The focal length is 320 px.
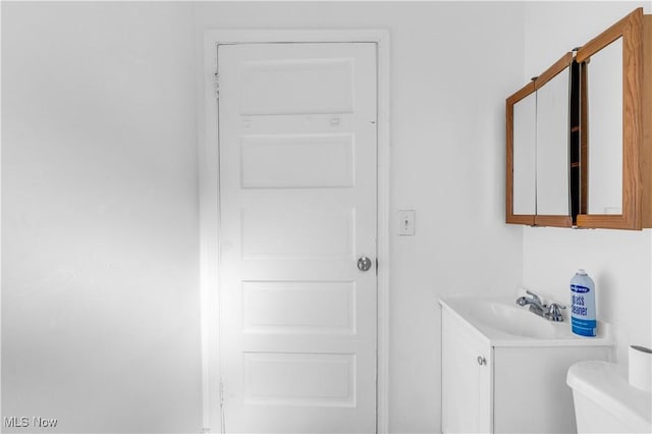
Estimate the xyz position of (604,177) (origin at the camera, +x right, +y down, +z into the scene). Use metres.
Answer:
(0.85, -0.12, 0.99)

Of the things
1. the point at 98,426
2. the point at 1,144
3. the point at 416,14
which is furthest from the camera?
the point at 416,14

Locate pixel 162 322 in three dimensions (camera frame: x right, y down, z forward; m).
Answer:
(-0.66, 0.42, 1.30)

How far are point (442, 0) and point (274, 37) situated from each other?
2.74ft

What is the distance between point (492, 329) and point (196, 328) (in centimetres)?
133

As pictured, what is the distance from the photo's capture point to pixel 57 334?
806 millimetres

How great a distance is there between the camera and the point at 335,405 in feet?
5.31

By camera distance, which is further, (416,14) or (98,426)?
(416,14)

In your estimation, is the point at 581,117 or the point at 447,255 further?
the point at 447,255

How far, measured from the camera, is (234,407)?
1646mm

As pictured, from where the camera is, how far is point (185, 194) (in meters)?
1.50

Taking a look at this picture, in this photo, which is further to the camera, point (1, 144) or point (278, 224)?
point (278, 224)

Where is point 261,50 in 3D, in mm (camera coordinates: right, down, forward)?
(-317, -816, 1592)

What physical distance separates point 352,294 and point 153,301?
0.88 metres

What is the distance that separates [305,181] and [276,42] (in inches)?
27.3

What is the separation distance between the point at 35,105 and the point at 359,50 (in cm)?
130

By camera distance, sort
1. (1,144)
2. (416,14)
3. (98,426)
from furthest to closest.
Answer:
(416,14), (98,426), (1,144)

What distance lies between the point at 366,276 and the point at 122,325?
3.36 feet

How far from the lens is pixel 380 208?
5.23 ft

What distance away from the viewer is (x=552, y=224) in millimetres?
1202

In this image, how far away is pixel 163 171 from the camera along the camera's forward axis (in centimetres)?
131

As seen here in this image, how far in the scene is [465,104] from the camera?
5.18 ft

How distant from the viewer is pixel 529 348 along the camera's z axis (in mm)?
1090
